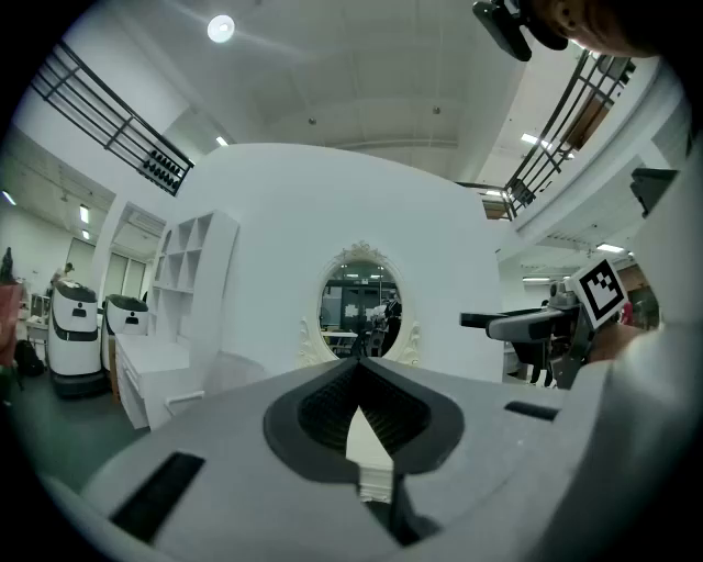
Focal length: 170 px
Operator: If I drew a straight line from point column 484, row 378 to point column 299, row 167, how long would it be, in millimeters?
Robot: Around 2067 millimeters, point to point.
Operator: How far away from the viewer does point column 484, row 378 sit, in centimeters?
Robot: Point column 484, row 378 sits about 67.9 centimeters away.
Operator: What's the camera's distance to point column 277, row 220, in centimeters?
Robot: It's 117.1 centimeters away.
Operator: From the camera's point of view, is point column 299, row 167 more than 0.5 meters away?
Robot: Yes.
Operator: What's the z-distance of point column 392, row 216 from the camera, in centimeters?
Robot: Point column 392, row 216 sits about 102.3 centimeters away.
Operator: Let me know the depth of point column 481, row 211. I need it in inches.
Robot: 37.3 inches.
